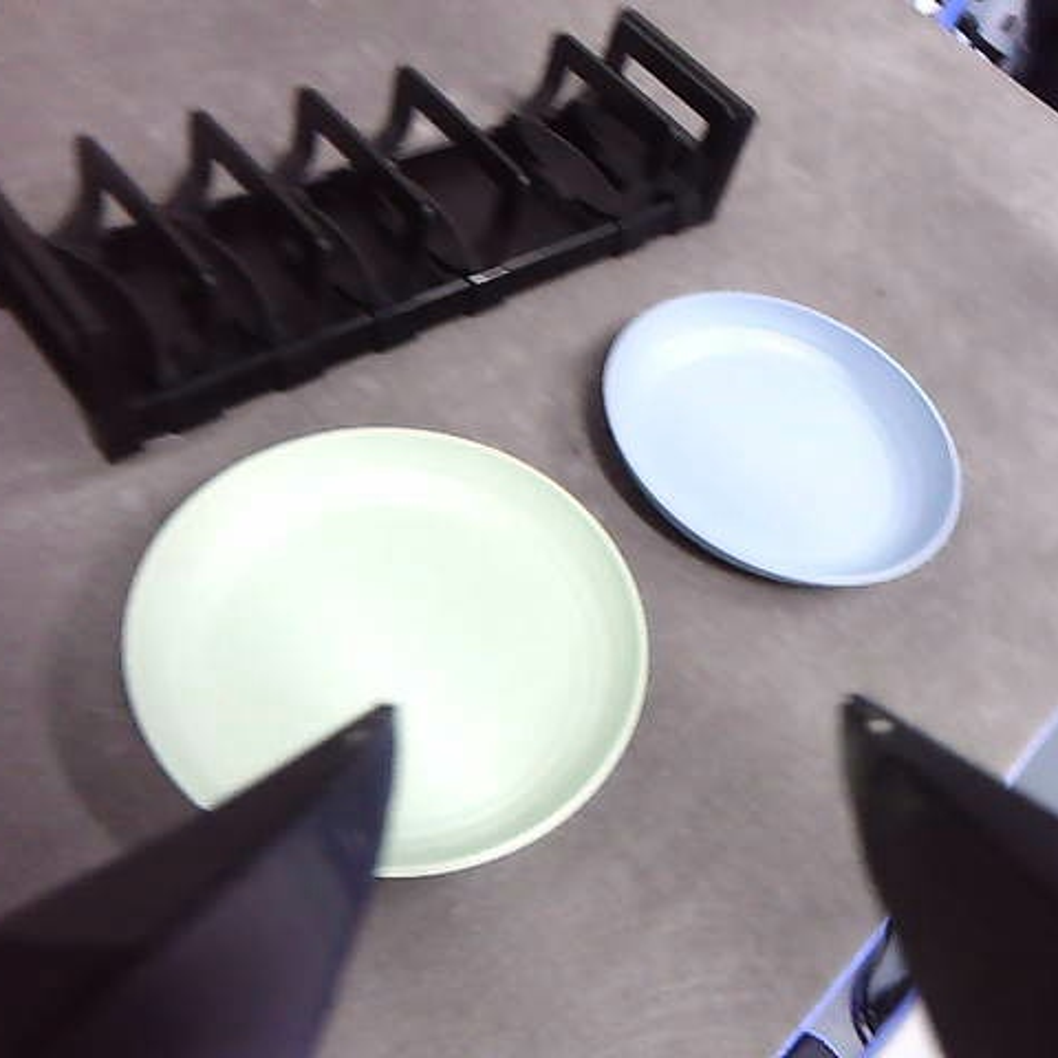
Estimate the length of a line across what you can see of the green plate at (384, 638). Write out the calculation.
True span ≈ 20.1 cm
Edges: (147, 552), (633, 736)
Span in the image = sqrt((633 - 147)^2 + (736 - 552)^2) = 520 px
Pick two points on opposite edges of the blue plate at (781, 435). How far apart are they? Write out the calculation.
True span ≈ 20.1 cm
Edges: (607, 355), (952, 528)
Span in the image = sqrt((952 - 607)^2 + (528 - 355)^2) = 386 px
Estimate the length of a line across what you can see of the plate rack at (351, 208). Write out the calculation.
True span ≈ 40.6 cm
Edges: (7, 308), (737, 160)
Span in the image = sqrt((737 - 7)^2 + (308 - 160)^2) = 745 px
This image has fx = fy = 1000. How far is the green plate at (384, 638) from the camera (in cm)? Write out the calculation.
Depth = focal length * true span / span in the image = 1000 * 20.1 / 520 = 38.7 cm
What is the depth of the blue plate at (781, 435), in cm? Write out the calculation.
Depth = focal length * true span / span in the image = 1000 * 20.1 / 386 = 52.1 cm
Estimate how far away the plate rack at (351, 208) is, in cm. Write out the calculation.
Depth = focal length * true span / span in the image = 1000 * 40.6 / 745 = 54.5 cm
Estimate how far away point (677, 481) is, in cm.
50.9
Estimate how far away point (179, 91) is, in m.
0.585
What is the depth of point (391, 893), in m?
0.360
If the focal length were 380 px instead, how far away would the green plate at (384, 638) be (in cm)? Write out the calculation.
Depth = focal length * true span / span in the image = 380 * 20.1 / 520 = 14.7 cm
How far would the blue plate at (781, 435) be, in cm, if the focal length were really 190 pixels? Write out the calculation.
Depth = focal length * true span / span in the image = 190 * 20.1 / 386 = 9.9 cm
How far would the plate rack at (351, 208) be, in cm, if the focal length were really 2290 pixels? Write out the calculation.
Depth = focal length * true span / span in the image = 2290 * 40.6 / 745 = 124.8 cm
